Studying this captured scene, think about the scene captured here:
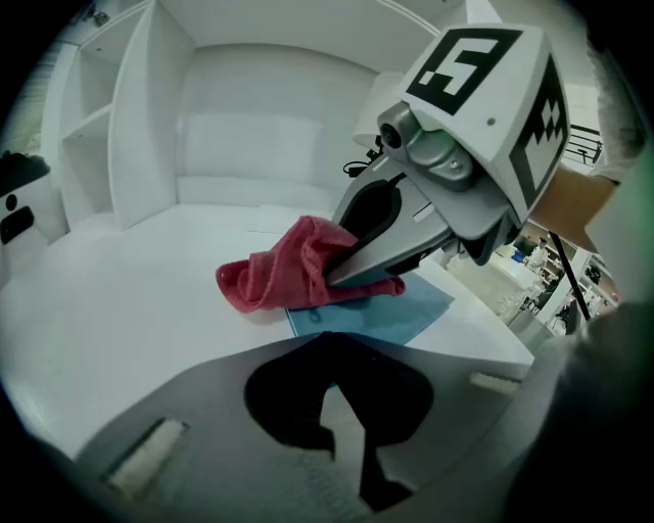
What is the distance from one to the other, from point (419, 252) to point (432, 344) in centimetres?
9.4

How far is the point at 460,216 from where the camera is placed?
0.074 meters

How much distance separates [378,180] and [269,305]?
0.139m

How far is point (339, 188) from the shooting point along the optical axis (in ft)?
1.517

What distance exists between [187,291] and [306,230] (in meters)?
0.128

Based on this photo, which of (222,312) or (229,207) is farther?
(229,207)

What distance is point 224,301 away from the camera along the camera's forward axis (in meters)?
0.119

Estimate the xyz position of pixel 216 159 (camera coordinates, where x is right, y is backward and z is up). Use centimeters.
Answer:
(-32.1, -33.4, 28.5)

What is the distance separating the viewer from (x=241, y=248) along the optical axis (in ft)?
0.667

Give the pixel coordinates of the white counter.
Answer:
[124,296]

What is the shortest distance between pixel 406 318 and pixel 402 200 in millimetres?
115

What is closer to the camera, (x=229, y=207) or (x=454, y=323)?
(x=454, y=323)

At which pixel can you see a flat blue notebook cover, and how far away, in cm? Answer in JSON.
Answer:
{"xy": [399, 311], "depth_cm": 15.1}

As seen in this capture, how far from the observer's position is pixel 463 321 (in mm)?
159

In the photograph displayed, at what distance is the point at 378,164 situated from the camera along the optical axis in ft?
0.412

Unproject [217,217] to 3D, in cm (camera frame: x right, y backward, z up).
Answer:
(-24.8, -29.1, 9.5)

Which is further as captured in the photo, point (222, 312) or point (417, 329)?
point (417, 329)

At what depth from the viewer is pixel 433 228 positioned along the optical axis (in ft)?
0.288

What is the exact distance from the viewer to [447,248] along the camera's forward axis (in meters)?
0.121
